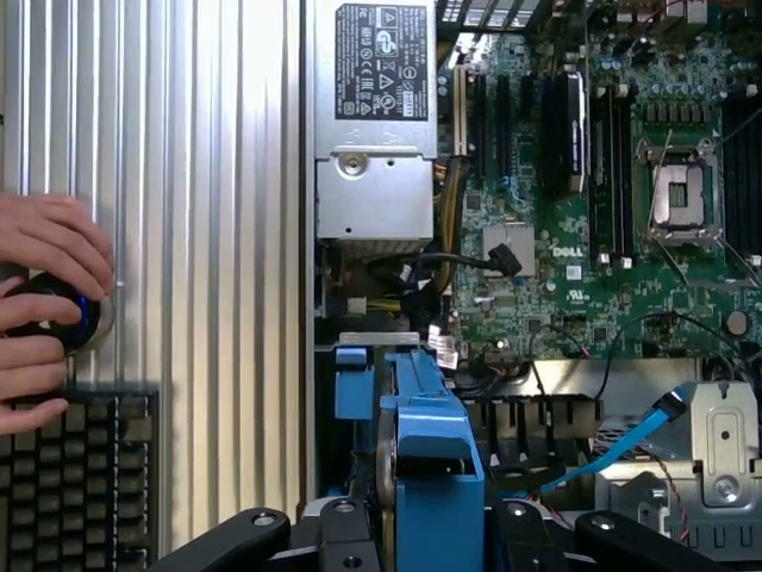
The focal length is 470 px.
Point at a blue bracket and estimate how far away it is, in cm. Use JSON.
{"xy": [441, 503], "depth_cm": 9.9}
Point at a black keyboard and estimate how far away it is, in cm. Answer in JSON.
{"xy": [77, 477], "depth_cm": 36.8}
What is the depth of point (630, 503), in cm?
29.6
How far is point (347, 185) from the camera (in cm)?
25.2
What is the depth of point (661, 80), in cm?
41.5
